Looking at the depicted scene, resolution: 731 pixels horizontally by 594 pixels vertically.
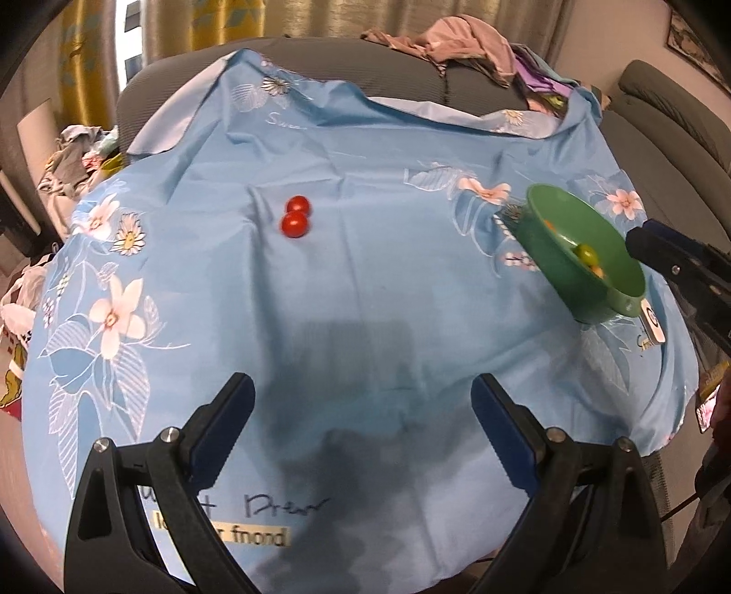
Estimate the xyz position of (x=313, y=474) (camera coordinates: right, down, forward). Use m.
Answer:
(-0.030, 0.100, 0.134)

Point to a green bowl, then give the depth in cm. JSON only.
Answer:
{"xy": [576, 274], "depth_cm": 21.6}

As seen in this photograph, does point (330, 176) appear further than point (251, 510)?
Yes

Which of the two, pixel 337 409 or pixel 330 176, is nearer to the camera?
pixel 337 409

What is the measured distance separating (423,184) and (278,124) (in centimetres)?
33.4

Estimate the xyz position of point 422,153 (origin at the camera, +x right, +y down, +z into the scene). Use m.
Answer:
(0.100, -0.259, 0.445)

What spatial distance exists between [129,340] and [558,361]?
0.39 metres

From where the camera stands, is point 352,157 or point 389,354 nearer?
point 389,354

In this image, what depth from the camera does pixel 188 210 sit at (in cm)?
26.0

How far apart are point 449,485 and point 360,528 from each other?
0.206 feet

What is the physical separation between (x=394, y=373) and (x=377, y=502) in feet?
0.32

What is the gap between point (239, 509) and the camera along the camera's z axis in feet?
0.42

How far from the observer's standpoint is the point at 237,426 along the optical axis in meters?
0.09

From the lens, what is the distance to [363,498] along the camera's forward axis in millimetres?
134

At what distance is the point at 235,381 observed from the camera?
3.75 inches

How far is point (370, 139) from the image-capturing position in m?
0.46

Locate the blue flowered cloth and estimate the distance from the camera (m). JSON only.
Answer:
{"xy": [347, 291], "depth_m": 0.250}

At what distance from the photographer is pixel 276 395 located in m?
0.17

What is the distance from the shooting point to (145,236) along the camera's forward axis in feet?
0.79
